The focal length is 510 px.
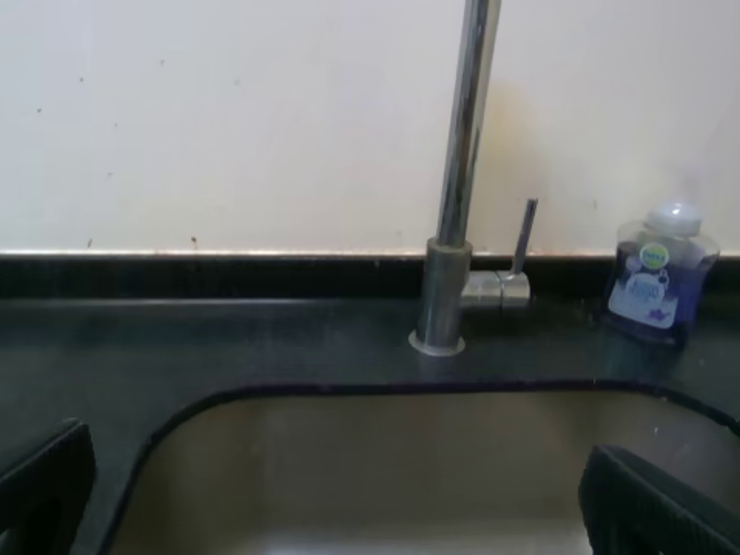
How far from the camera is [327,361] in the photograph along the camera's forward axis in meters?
0.361

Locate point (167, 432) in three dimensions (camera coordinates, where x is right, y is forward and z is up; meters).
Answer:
(-0.121, 0.292, -0.093)

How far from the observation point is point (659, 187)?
454 millimetres

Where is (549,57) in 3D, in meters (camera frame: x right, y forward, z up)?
(0.139, 0.400, 0.171)

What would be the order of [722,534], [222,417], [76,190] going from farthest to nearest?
[76,190] → [222,417] → [722,534]

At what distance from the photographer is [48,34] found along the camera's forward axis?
13.59 inches

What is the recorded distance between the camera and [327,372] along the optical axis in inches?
13.70

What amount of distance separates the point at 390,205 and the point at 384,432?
0.187 meters

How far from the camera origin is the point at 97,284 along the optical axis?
411 mm

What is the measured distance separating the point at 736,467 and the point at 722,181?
25.3 centimetres

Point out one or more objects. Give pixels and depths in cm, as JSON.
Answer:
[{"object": "faucet", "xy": [464, 184], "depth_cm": 34.3}, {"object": "soap bottle", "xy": [654, 276], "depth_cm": 40.4}]

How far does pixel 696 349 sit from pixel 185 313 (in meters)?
0.407

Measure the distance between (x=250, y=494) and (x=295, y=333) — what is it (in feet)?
0.407

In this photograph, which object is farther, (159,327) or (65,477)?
(159,327)

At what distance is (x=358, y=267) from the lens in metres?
0.429

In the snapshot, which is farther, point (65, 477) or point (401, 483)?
point (401, 483)

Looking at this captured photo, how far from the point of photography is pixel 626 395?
36.7 centimetres

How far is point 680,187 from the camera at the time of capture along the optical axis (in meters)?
0.456
